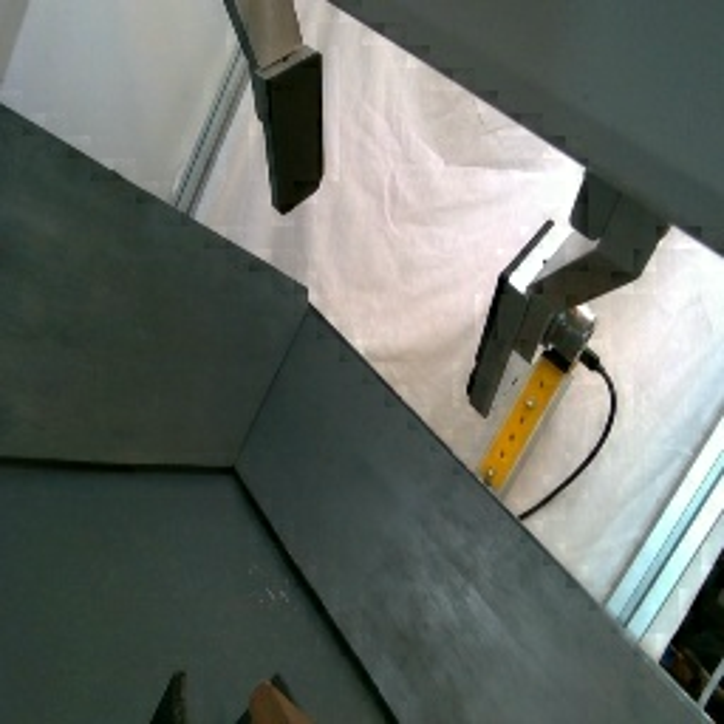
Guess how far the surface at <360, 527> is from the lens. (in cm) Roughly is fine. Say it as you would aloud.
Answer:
Forty-six centimetres.
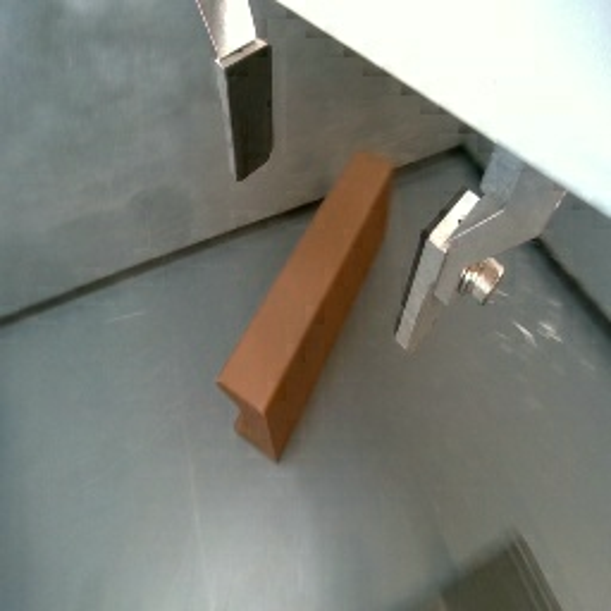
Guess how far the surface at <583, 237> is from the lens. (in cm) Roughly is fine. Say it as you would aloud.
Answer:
Twenty-three centimetres.
